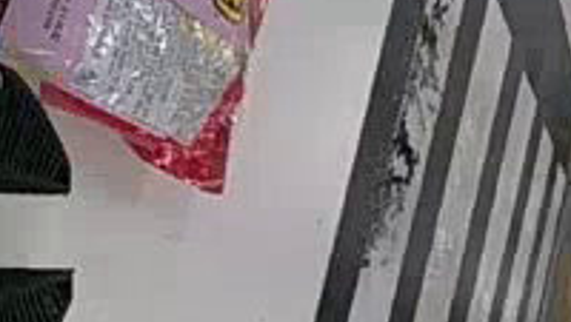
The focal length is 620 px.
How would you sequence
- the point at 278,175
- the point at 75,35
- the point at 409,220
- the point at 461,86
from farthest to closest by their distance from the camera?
the point at 461,86
the point at 409,220
the point at 278,175
the point at 75,35

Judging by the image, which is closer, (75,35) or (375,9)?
(75,35)

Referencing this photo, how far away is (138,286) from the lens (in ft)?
1.163

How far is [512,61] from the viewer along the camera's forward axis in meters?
3.844

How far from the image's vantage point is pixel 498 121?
12.377ft

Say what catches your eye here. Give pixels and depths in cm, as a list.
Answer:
- red bag (138, 47): 26.8 cm

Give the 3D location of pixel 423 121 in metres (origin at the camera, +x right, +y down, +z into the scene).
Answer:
(0.601, -0.168, 2.761)

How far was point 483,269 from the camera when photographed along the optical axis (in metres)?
3.907

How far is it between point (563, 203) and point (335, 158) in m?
6.169

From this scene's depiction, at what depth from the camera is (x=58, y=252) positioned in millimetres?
305

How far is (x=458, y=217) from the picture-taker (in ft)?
10.913

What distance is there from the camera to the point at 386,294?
2.632m

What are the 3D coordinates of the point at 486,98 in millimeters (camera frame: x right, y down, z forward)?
(1110, -339, 3521)

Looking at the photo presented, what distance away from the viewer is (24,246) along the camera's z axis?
0.288 meters

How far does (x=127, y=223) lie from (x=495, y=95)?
354.4 cm

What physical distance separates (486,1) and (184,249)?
127.41 inches

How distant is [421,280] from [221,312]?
2663 mm

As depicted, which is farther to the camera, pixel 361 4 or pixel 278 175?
pixel 361 4
